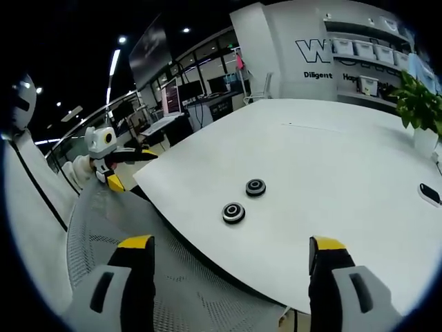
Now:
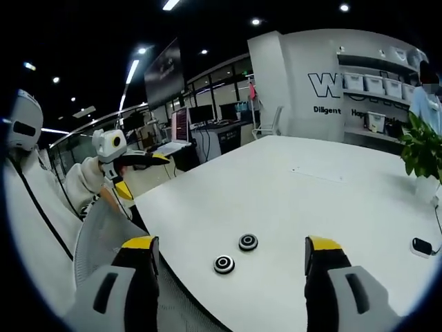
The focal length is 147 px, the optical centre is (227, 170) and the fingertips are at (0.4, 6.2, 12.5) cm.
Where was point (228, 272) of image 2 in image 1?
[238, 220]
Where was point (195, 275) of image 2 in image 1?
[202, 230]
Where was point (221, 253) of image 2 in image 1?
[229, 202]
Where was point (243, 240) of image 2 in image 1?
[250, 185]
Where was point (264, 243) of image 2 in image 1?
[271, 187]
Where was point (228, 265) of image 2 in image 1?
[238, 212]
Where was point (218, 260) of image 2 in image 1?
[227, 208]
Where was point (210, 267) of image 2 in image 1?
[218, 217]
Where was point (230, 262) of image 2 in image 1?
[240, 209]
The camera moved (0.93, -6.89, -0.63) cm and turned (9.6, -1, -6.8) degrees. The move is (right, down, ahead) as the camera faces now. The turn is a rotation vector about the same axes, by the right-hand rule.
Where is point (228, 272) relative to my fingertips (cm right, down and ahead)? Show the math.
Same point in image 1: (238, 220)
Lens distortion: too large to triangulate
Depth ≈ 24.4 cm
Right of the camera ≈ 0.1 cm
Down from the camera ≈ 20.5 cm
From the fingertips = (right, down, depth) - fingertips = (0.1, 20.5, 24.4) - (0.4, 6.2, 12.5) = (-0.3, 14.3, 11.9) cm
If I closed now, would that point be between the fingertips? no
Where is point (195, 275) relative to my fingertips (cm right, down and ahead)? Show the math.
Same point in image 1: (202, 230)
Lens distortion: too large to triangulate
Depth ≈ 24.7 cm
Right of the camera ≈ -6.9 cm
Down from the camera ≈ 22.3 cm
From the fingertips = (right, down, depth) - fingertips = (-6.9, 22.3, 24.7) - (0.4, 6.2, 12.5) = (-7.3, 16.1, 12.2) cm
If I closed now, would that point be between the fingertips? no
